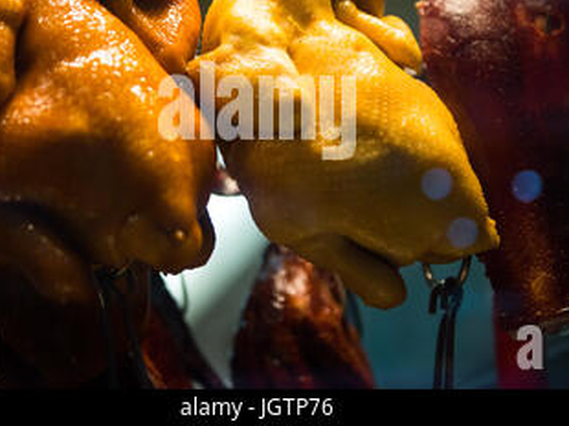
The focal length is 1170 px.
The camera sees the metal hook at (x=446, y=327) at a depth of 30.0 in.
